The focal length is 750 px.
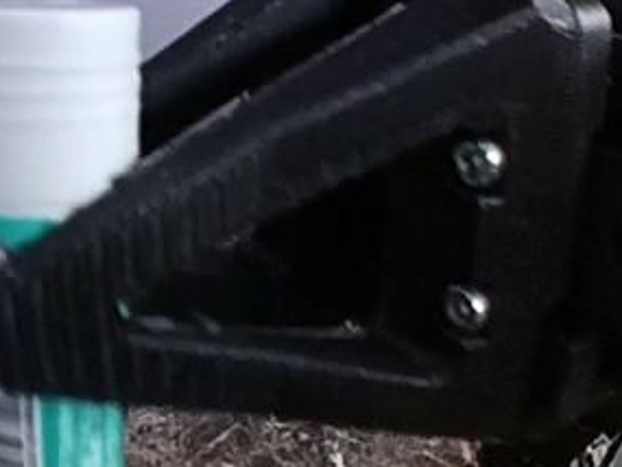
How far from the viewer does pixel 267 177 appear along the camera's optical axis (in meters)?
0.08

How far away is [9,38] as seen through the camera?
0.07 metres

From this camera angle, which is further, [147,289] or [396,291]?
[396,291]

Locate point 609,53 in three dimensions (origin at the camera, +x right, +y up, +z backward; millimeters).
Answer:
(43, 24, -98)

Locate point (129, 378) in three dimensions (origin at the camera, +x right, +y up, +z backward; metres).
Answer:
(-0.021, -0.017, -0.086)

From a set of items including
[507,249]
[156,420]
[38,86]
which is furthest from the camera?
[156,420]

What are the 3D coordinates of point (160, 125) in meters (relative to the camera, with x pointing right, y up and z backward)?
(-0.023, 0.017, -0.114)

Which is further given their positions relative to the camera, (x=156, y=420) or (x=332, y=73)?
(x=156, y=420)

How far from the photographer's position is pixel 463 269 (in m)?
0.10

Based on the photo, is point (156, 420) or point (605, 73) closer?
point (605, 73)

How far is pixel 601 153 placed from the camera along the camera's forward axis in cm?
9.9

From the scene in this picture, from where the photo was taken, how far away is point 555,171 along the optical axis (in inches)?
3.75

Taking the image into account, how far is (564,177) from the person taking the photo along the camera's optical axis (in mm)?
96

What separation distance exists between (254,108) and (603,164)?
49 mm

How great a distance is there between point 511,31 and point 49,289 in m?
0.06

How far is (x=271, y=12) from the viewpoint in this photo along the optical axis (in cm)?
12.2

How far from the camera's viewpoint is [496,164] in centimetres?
9.3

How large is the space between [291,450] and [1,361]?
0.41m

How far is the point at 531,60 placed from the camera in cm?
8.8

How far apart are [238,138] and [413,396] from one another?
0.143 ft

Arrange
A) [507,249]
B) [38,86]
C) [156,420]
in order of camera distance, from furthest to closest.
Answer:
[156,420]
[507,249]
[38,86]
